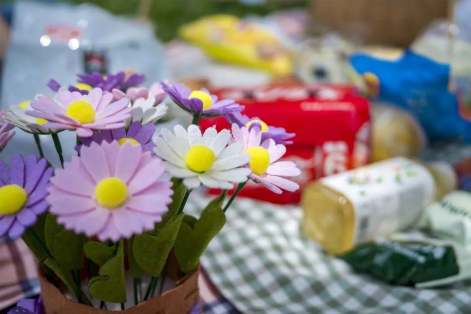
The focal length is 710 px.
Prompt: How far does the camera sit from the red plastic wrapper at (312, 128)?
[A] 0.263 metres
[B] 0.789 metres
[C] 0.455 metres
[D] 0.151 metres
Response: B

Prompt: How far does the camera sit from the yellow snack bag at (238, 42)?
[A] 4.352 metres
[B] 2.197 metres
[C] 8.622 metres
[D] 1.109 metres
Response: D

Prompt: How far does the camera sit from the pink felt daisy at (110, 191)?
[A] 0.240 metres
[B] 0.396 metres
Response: B

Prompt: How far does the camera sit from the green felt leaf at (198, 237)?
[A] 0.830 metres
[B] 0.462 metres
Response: B

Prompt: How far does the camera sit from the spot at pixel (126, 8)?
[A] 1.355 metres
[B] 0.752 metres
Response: A

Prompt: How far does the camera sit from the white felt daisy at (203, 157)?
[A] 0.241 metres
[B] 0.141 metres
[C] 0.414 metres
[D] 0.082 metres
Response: C

